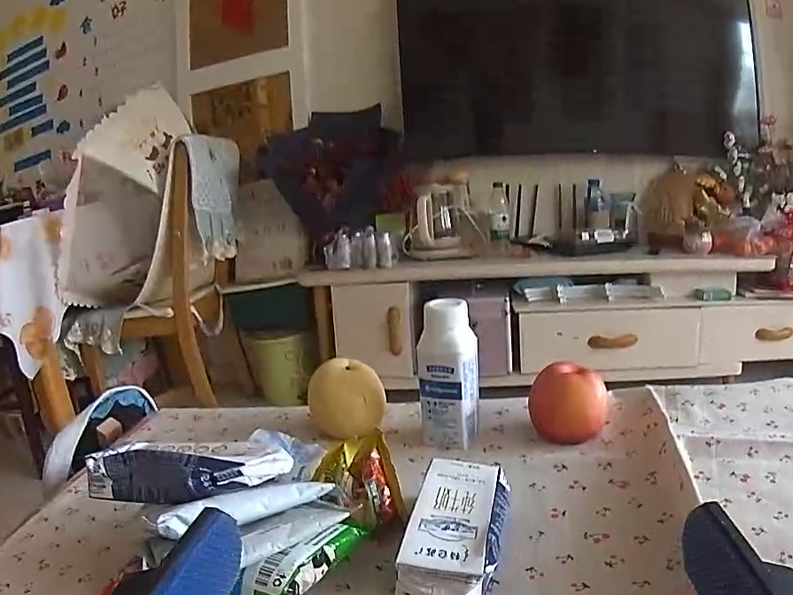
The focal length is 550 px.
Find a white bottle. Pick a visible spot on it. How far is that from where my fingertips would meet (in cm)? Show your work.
Where the fingertips would meet: at (469, 510), depth ~ 12.9 cm
White bottle: at (448, 350), depth ~ 48.8 cm
Ahead = object depth - fingertip depth = 48.8 - 12.9 = 35.9 cm
Right of the fingertips ~ -1.5 cm
Down from the fingertips ~ -4.4 cm
Distance = sqrt(ahead**2 + right**2 + down**2) = sqrt(35.9**2 + (-1.5)**2 + (-4.4)**2) = 36.2 cm
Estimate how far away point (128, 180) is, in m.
1.338
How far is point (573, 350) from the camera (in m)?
1.586
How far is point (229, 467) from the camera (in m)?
0.296
